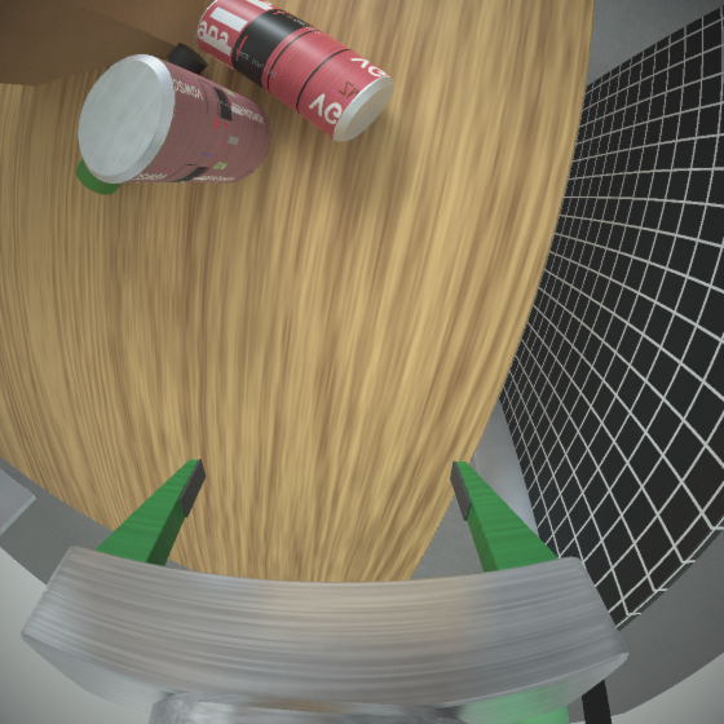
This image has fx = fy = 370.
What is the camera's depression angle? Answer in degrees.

64

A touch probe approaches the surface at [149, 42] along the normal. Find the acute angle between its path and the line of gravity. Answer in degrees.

90

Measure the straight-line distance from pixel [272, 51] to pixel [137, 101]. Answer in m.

0.09

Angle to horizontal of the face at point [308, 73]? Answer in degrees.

9

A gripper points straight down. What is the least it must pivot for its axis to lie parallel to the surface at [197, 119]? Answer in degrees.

0

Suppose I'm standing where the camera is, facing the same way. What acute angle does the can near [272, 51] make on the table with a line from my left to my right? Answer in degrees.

41

